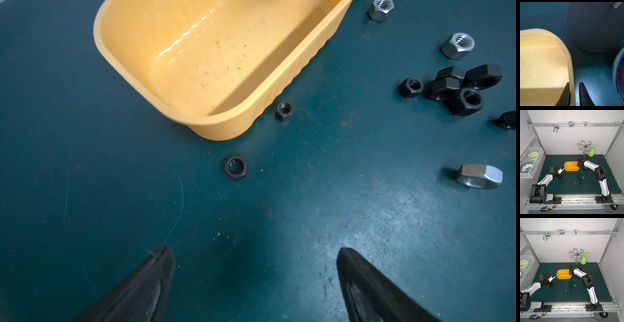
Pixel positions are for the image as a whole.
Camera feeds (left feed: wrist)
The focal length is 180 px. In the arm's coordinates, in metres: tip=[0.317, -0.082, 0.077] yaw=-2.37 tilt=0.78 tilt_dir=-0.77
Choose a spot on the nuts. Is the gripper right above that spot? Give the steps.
Nuts: pixel (458, 88)
Where the gripper would land: (257, 242)
Offset right in the picture: about 0.197 m
Offset up in the picture: about 0.131 m
Picture right, in the arm's axes = (cos(yaw), sin(yaw)) = (cos(-2.37), sin(-2.37)) = (-0.717, -0.697)
Picture up, in the arm's axes = (-sin(yaw), cos(yaw)) = (0.697, -0.717)
Move = offset right * picture right + offset up * picture up = 0.197 * (-0.717, -0.697) + 0.131 * (0.697, -0.717) = (-0.050, -0.231) m
Goal = tip + move = (0.317, -0.082) + (-0.050, -0.231) = (0.267, -0.313) m
Distance to move = sqrt((-0.050)^2 + (-0.231)^2) = 0.236 m
Lined up (within 0.02 m)? 0.236 >= 0.02, so no
